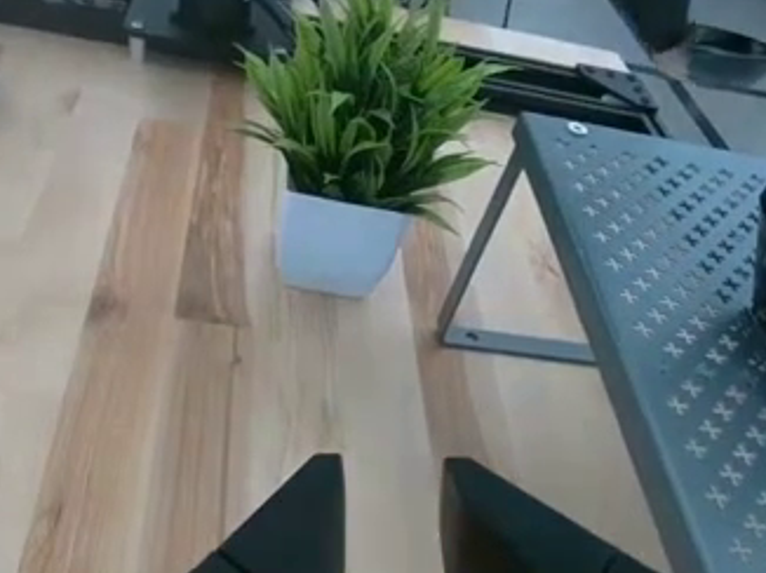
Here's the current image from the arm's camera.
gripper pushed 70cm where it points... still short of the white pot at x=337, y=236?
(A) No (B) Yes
(A)
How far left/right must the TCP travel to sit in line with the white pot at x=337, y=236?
0.1cm to the left
